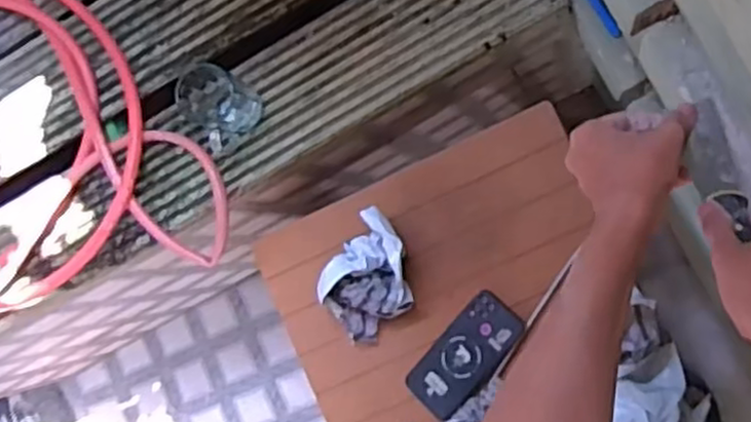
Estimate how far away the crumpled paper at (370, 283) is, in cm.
95.7
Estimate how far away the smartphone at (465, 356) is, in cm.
97.1
